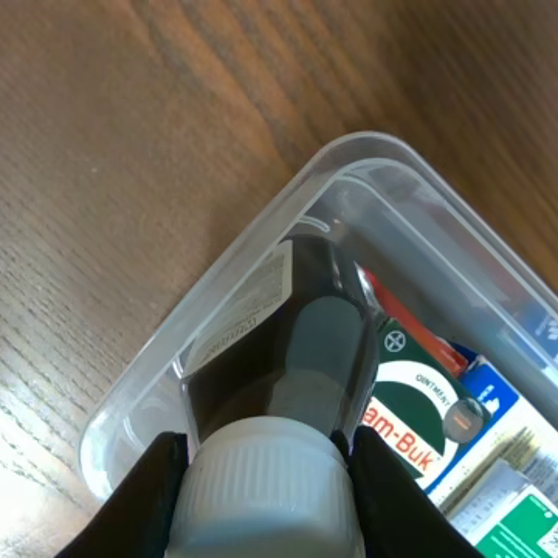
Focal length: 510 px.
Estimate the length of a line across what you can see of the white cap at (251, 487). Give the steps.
Real size ≈ 2.6 cm
Opposite edges: (182, 487), (351, 487)
Size in pixels = 351 - 182 = 169 px
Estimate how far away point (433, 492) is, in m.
0.23
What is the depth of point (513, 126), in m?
0.25
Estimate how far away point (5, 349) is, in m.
0.23
